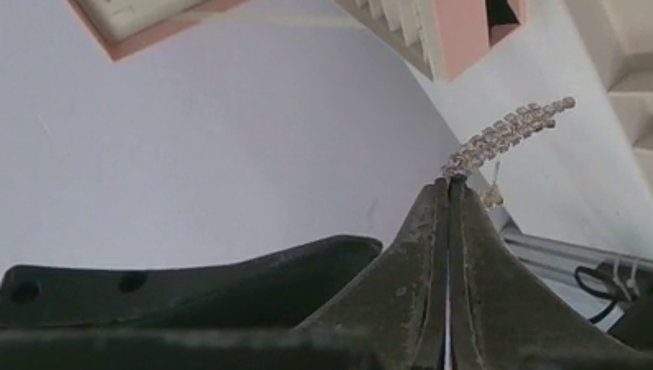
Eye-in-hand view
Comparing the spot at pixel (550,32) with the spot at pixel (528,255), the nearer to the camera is the spot at pixel (550,32).
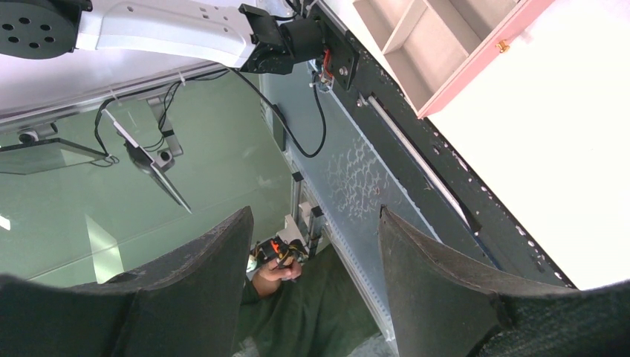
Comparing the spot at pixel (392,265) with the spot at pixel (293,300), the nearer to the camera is the spot at pixel (392,265).
